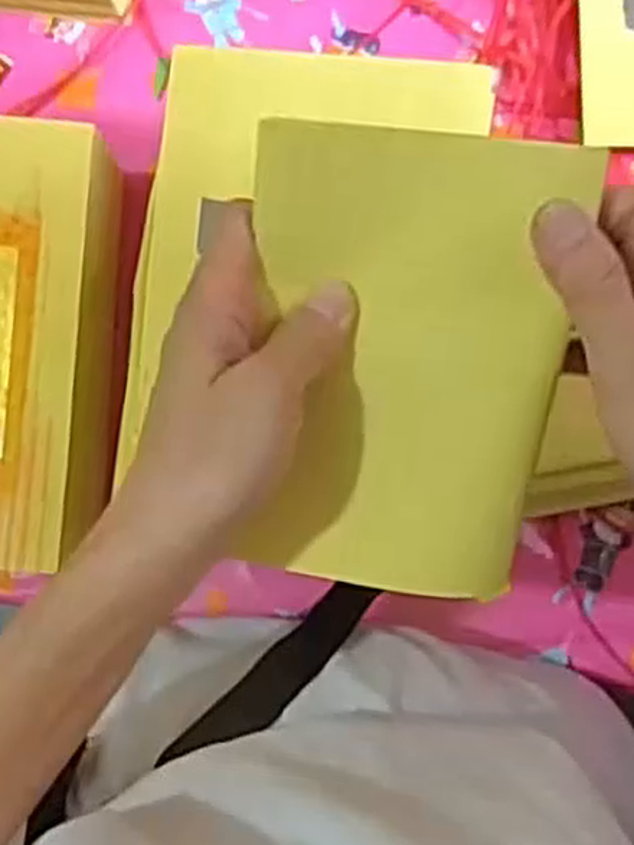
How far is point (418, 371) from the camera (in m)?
0.350
